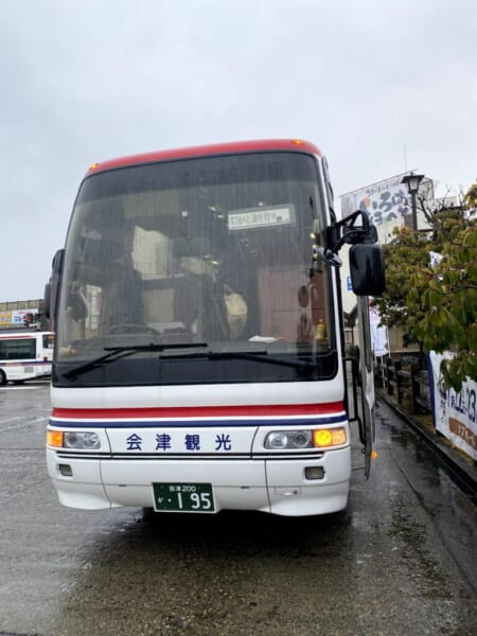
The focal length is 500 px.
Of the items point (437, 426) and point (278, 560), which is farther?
point (437, 426)

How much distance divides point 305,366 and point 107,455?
1.56 metres

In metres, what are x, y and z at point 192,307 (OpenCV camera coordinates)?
(-0.34, -0.07, 3.64)

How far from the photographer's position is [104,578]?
3.59 m

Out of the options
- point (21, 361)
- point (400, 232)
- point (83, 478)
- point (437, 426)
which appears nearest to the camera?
point (83, 478)

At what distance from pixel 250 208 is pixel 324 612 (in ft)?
9.03

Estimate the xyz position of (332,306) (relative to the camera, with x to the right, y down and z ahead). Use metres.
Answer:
(0.68, -0.08, 3.62)

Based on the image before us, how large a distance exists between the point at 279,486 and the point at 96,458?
1.33 metres

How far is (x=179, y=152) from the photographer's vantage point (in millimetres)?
4117

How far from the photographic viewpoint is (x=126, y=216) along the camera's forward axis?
3.98 meters

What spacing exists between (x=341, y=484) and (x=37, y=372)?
25.6m

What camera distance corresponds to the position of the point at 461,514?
15.8ft

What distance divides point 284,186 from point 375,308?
1284cm

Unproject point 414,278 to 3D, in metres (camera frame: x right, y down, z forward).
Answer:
(1.30, -0.29, 3.68)

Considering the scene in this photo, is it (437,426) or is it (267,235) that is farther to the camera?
(437,426)

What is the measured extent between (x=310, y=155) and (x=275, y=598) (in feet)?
10.3

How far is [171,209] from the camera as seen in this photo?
391cm

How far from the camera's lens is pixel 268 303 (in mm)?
3555

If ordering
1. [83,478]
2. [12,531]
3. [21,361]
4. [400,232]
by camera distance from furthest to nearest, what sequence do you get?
[21,361], [400,232], [12,531], [83,478]

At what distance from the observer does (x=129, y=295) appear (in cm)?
377

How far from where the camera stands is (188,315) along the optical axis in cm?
363

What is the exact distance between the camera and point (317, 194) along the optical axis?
3.78 metres

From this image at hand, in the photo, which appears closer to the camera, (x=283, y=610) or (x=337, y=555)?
(x=283, y=610)
